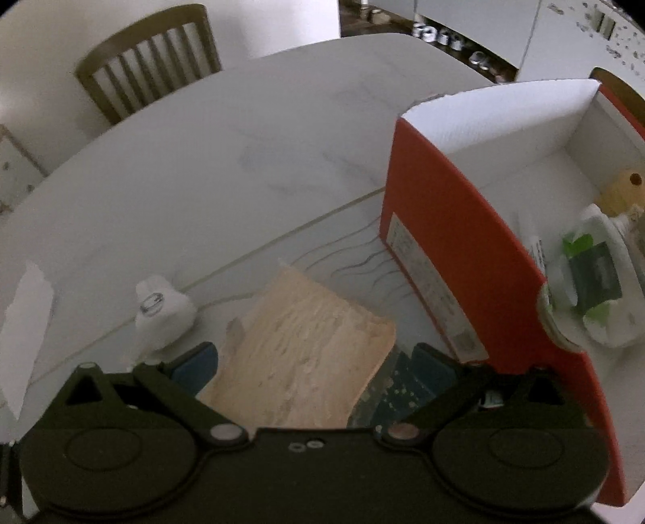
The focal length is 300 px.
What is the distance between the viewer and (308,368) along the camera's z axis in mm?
159

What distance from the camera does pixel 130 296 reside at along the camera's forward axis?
0.216 m

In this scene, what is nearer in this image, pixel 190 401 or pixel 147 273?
pixel 190 401

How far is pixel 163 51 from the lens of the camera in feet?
2.224

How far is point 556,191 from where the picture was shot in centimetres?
21.7

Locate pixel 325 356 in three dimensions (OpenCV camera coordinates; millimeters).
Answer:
(5, 44, 161)

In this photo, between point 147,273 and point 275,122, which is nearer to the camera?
point 147,273

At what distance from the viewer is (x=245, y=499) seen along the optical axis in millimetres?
38

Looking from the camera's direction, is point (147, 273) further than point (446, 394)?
Yes

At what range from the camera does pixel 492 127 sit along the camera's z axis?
152 mm

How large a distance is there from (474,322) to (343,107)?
24.9 centimetres

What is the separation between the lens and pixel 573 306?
15.9 cm

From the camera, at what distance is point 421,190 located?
0.430 feet

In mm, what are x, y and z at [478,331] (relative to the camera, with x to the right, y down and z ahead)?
(84, 29, 137)

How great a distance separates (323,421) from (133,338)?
0.527ft

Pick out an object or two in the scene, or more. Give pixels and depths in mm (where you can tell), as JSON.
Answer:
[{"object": "open red box", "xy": [464, 262], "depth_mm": 127}, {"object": "yellowish toy", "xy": [621, 190]}]

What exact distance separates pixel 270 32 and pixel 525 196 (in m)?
1.078

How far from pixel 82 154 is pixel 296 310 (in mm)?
398
